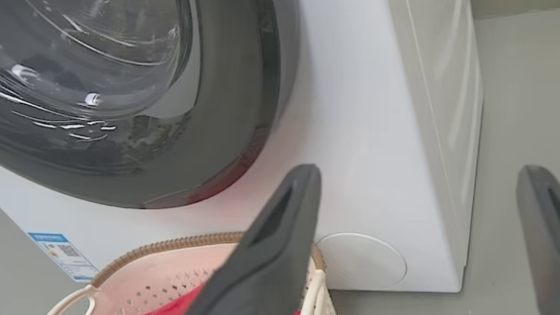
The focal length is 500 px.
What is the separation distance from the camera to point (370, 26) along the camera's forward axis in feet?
1.150

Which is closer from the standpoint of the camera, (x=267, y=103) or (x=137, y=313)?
(x=267, y=103)

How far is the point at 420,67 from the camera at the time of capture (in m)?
0.403

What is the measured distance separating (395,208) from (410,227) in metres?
0.029

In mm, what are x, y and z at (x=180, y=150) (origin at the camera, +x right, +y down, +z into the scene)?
(-85, -7, 472)

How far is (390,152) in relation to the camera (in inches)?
16.77

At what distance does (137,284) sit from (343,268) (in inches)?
9.23

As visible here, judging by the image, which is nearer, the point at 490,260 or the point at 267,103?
the point at 267,103

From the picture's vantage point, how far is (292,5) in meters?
0.353

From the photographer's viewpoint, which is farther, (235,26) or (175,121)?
(175,121)

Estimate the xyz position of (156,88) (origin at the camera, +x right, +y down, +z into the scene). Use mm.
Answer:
(-108, -63, 478)

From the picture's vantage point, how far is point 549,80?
0.781 meters

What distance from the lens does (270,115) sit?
397 mm

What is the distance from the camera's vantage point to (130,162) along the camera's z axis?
0.511 meters

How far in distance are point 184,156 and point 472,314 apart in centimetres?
33.9

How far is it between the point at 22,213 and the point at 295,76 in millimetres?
482

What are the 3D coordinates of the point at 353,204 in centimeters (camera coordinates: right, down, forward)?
(7.1, 4.7, 48.9)

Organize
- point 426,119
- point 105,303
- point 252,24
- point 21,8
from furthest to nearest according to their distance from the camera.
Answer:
point 105,303
point 21,8
point 426,119
point 252,24

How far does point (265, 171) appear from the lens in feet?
1.650

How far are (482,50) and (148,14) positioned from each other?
692mm

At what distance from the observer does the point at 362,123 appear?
416mm

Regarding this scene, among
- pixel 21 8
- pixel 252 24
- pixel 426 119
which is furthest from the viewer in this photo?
pixel 21 8

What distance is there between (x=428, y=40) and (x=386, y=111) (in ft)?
0.299
